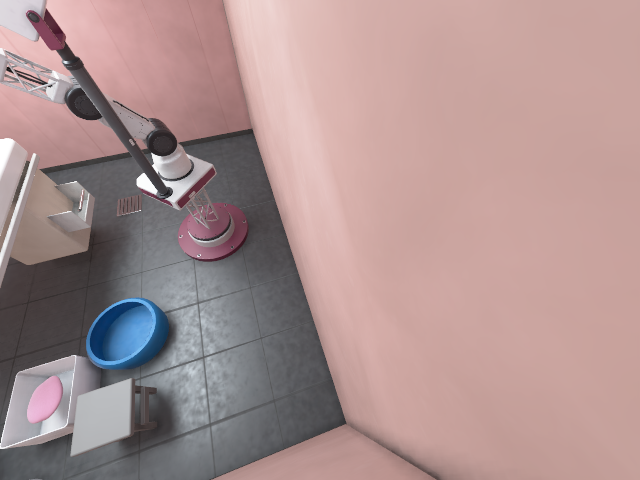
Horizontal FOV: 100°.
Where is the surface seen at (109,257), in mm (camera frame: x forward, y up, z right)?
(2105, -138, -1654)

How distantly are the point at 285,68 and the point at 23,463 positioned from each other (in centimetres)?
235.6

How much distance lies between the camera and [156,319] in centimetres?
170.1

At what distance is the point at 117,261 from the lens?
208.7cm

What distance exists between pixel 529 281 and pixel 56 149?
137.32 inches

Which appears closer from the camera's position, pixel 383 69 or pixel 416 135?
pixel 416 135

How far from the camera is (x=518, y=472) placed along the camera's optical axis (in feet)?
0.71

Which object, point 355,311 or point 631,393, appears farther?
point 355,311

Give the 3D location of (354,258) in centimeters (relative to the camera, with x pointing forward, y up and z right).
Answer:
(50.2, -3.5, 6.5)

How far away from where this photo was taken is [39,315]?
186.1cm

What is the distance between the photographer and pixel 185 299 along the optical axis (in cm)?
193.3

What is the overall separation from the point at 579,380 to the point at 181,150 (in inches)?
70.49

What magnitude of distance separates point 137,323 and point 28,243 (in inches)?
34.15

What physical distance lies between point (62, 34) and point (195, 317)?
156.5cm

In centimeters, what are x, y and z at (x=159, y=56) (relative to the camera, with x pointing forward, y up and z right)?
(211.7, 145.0, -126.8)

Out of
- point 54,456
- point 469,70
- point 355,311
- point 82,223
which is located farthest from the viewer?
point 82,223

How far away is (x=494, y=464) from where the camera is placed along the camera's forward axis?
0.25 metres

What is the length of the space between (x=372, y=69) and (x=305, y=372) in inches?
69.01

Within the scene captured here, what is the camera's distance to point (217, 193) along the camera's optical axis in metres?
2.46

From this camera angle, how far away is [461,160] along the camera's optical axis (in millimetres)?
186

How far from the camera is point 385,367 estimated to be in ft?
1.63

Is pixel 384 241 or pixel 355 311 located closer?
pixel 384 241

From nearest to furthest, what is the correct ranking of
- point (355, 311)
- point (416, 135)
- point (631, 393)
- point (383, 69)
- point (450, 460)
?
point (631, 393) < point (416, 135) < point (383, 69) < point (450, 460) < point (355, 311)
